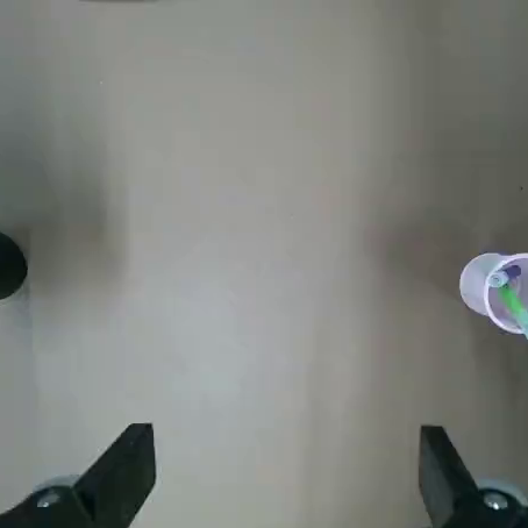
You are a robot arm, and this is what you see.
Sideways distance, fingertips to the green pen near <518, 308>?
Answer: Right by 234 millimeters
how far in front of the tool tip is the green pen near <518, 308>, along the approach
Answer: Roughly 358 millimeters
